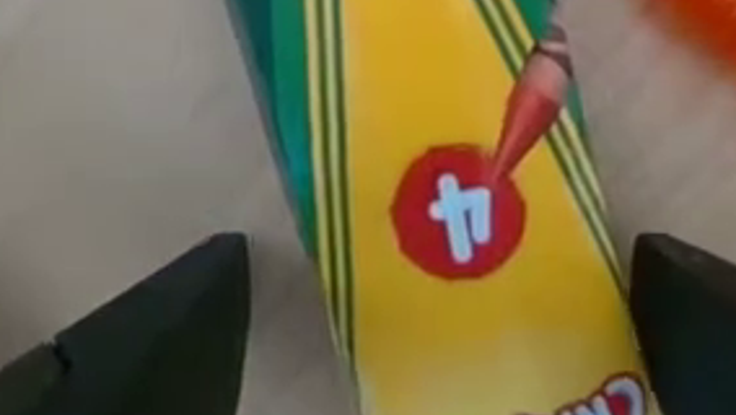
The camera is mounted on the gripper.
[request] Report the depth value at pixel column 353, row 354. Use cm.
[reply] 10 cm
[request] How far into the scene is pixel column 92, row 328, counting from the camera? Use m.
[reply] 0.08 m
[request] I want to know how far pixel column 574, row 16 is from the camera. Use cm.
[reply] 11 cm
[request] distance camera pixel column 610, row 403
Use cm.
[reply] 10 cm
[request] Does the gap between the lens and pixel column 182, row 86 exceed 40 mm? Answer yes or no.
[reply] yes
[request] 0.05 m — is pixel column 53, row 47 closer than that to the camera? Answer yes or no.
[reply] no
